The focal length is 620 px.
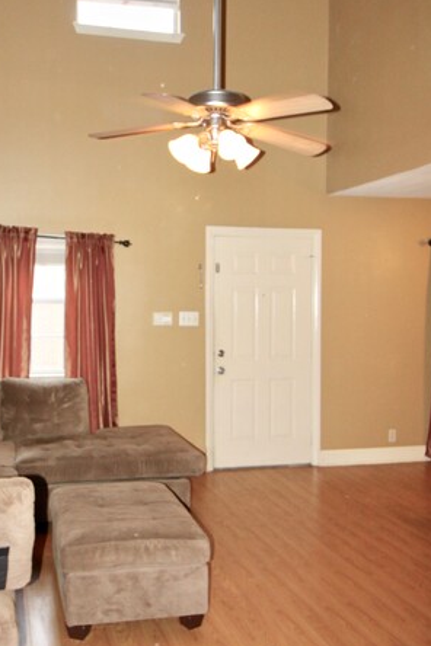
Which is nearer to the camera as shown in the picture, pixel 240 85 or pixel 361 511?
pixel 361 511

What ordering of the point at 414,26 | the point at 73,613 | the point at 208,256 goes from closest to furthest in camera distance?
the point at 73,613 < the point at 414,26 < the point at 208,256

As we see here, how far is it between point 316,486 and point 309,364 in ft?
3.74

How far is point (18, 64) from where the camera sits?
4969mm

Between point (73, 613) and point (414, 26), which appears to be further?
point (414, 26)

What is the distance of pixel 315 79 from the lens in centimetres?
580

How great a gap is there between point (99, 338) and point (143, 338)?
1.37 ft

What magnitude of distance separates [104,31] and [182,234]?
185 cm

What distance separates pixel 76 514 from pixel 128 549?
0.42 meters

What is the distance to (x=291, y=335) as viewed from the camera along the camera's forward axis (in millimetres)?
5805

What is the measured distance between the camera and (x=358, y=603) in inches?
128

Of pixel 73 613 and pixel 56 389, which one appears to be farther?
pixel 56 389

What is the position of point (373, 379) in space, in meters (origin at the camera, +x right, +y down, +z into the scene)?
(1.45, 0.51, 6.05)

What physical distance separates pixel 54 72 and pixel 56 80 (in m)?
0.07

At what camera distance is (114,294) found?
205 inches

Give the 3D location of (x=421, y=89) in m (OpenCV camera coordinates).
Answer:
(1.43, -1.66, 4.54)

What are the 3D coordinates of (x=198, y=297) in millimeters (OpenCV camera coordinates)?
(-168, -233, 5501)

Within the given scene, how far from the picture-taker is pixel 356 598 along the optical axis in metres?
3.30

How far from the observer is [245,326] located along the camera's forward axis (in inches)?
223

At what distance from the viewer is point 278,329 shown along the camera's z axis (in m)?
5.76

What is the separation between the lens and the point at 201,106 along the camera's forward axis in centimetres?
279

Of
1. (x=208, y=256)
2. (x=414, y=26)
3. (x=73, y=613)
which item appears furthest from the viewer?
(x=208, y=256)

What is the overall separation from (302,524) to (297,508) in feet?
1.10
